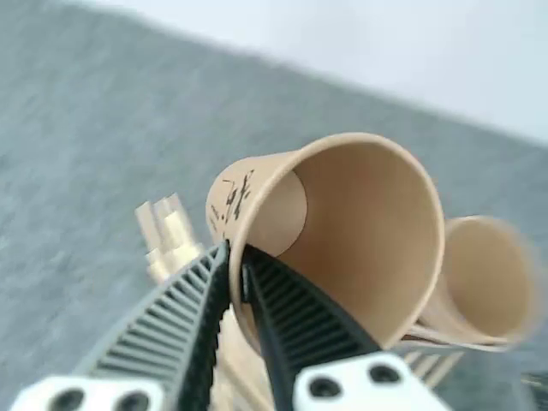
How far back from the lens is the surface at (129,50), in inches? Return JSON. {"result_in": 16.4}
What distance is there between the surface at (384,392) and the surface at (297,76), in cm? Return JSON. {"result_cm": 44.3}
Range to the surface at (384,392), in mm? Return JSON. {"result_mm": 72}
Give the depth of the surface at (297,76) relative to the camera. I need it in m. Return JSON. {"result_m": 0.473}
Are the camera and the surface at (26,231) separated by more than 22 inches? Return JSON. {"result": false}
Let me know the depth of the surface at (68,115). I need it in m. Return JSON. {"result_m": 0.385}
